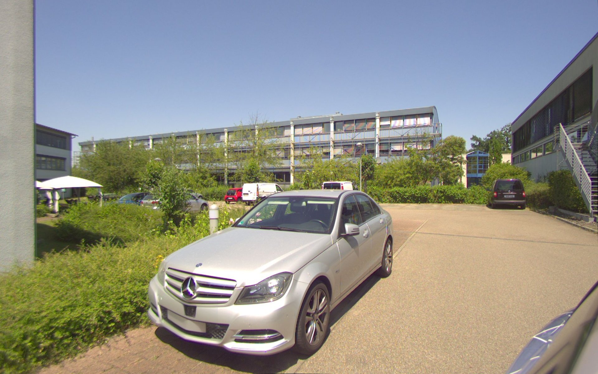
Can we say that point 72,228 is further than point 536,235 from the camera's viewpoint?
Yes

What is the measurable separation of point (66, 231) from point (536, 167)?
38957 mm

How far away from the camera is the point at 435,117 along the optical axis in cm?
3615

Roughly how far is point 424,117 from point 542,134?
11.1 metres

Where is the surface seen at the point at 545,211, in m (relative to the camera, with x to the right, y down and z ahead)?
(13.13, 1.42, 16.20)

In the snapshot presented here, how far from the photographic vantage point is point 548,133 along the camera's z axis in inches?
1067

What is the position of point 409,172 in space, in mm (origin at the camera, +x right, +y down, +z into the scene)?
(9819, -919, 26580)

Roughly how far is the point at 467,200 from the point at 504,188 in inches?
199

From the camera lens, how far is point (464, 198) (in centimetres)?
2402

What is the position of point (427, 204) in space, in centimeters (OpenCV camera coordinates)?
(966, 150, 2259)

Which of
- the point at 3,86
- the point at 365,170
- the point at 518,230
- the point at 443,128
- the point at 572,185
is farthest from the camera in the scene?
the point at 443,128

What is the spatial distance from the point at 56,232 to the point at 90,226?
1844mm

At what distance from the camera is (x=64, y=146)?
4822 cm

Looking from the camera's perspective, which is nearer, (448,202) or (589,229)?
(589,229)

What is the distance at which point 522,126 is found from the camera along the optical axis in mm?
38316

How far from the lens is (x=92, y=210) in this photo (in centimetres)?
1623

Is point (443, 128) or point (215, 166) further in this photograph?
point (215, 166)

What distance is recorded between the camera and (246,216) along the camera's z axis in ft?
14.3

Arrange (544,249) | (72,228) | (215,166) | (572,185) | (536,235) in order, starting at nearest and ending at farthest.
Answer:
(544,249) < (536,235) < (572,185) < (72,228) < (215,166)

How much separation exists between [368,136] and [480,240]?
100ft

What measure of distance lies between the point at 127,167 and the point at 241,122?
713 inches

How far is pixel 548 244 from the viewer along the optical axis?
25.8 feet

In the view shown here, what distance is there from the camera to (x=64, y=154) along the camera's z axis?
4809cm
